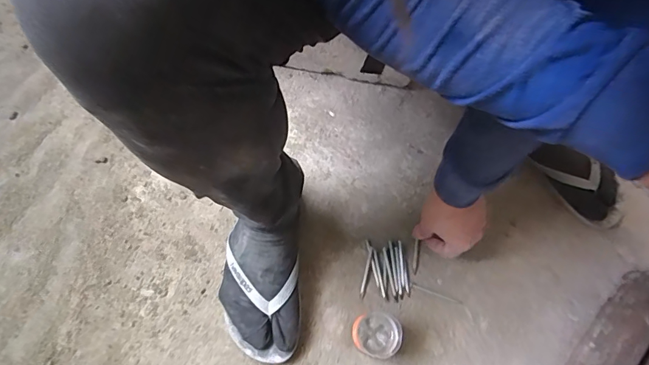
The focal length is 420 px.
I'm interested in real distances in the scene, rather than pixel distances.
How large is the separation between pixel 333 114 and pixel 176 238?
0.320m

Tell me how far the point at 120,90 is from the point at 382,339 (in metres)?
0.483

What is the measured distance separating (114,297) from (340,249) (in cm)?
32.9

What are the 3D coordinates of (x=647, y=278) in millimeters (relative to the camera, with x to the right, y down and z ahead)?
(444, 132, 600)

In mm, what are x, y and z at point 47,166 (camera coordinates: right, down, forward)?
(-438, -26, 647)

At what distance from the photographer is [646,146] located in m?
0.208

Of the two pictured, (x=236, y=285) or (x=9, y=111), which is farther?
(x=9, y=111)

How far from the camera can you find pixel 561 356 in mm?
591

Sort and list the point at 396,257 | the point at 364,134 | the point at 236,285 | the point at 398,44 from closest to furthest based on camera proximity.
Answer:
the point at 398,44, the point at 236,285, the point at 396,257, the point at 364,134

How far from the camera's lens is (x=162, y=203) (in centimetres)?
63.7

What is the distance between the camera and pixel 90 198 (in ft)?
2.079

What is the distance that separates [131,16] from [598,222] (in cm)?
70.3

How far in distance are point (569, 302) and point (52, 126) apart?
33.27 inches

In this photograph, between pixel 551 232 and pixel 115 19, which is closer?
pixel 115 19

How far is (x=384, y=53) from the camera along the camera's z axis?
0.268m

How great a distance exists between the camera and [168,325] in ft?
1.889

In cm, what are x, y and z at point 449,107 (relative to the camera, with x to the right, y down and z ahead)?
(21.3, -12.9, 73.3)

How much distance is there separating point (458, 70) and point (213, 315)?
47.9 centimetres

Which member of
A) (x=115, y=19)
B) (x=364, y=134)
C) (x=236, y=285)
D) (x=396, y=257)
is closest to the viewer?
(x=115, y=19)

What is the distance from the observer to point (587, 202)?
0.656m

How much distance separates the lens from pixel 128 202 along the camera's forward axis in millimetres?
635

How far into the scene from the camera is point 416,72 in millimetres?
268
